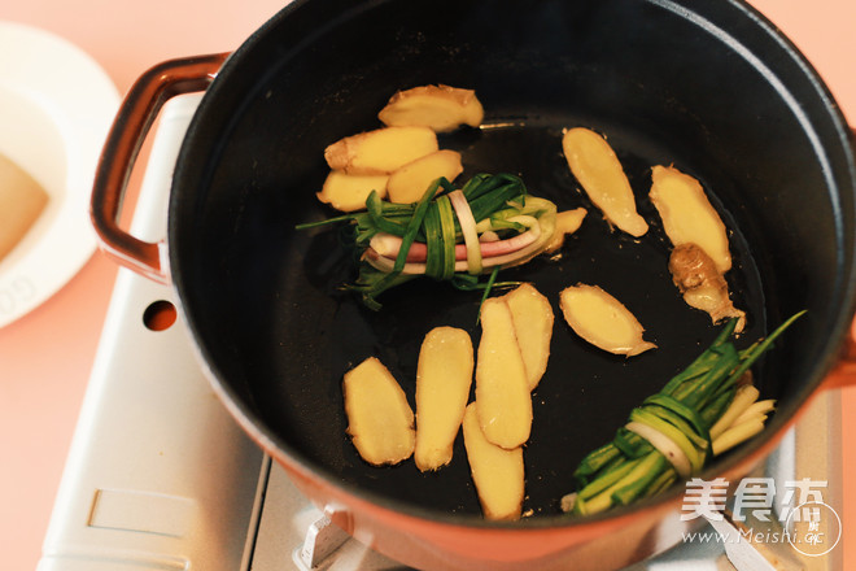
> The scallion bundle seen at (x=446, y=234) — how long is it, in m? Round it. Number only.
0.10
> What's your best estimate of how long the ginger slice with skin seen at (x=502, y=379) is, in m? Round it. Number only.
0.06
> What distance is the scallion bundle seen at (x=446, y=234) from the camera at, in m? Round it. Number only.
0.43
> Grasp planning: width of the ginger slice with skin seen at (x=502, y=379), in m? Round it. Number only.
0.02
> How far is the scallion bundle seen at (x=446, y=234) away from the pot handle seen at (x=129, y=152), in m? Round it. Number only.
0.13
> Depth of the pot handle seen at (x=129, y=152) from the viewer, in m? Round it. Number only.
0.38
